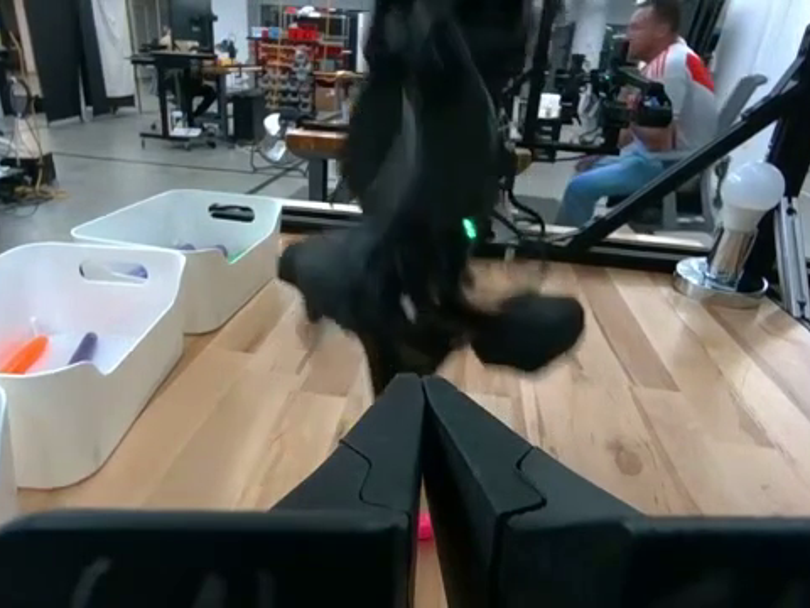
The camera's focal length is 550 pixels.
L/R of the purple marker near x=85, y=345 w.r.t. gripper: left
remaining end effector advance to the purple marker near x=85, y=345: 0.310 m
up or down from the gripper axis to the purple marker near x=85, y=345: down
